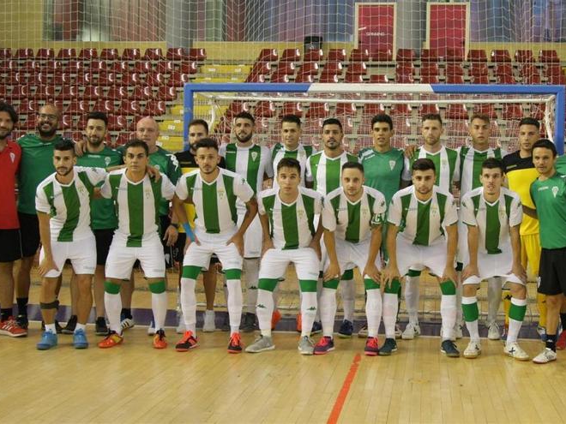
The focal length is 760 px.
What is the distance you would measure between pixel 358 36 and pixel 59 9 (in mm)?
7485

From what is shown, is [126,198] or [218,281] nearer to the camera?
[126,198]

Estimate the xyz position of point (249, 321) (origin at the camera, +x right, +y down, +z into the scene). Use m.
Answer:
(-0.31, 1.04, 7.17)

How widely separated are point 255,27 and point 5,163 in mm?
11281

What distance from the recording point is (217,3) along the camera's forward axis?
56.4ft

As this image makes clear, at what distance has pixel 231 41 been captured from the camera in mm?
17397

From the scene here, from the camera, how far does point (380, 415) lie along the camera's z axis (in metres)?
4.37

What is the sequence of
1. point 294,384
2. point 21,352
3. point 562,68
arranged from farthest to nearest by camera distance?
point 562,68 > point 21,352 > point 294,384

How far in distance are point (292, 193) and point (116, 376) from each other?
2.01 meters

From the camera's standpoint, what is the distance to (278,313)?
7388mm

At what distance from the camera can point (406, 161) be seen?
22.3 ft

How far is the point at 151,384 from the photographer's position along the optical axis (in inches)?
200

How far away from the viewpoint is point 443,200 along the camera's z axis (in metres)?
6.20

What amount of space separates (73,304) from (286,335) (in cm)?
193

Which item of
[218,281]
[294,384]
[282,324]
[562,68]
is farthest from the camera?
[562,68]

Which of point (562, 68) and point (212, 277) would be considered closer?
point (212, 277)

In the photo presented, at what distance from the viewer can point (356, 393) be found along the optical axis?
4863mm

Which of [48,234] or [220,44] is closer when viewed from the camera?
[48,234]

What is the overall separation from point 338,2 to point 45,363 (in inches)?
552

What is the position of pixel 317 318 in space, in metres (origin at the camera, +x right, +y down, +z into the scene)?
(0.33, 1.02, 7.22)

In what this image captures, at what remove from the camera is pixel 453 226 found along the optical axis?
6.10 meters

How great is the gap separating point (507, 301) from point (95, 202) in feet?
12.4

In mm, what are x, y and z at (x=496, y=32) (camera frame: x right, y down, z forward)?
(4942, -4162, 17283)
